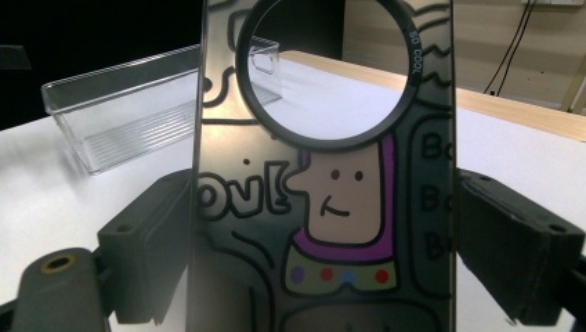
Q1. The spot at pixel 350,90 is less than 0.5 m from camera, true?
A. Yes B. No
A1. A

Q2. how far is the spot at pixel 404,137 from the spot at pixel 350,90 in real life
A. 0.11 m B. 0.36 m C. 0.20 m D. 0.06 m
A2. B

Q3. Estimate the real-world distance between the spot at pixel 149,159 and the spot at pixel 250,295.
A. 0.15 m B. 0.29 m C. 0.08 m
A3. B

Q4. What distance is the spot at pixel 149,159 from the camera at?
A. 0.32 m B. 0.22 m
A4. A

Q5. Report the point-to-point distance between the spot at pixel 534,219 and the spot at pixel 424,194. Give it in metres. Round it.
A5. 0.02 m.

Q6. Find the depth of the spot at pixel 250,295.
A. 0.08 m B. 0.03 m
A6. A

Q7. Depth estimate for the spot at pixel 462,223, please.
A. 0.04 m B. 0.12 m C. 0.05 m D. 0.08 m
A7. D

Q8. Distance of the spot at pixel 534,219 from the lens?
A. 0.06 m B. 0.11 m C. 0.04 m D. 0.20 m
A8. A

